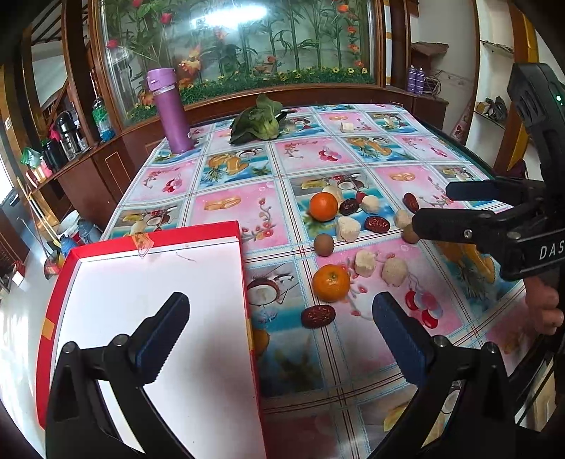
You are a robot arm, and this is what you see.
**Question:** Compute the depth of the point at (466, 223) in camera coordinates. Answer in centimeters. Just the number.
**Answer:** 7.9

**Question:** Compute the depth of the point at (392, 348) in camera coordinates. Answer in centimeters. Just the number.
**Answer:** 7.8

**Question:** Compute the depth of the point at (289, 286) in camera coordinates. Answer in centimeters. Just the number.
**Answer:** 19.8

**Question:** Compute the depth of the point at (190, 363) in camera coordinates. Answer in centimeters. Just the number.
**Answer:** 14.2

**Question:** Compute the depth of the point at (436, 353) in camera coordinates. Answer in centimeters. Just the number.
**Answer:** 5.4

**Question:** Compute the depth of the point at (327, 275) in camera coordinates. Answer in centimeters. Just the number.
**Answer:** 17.0

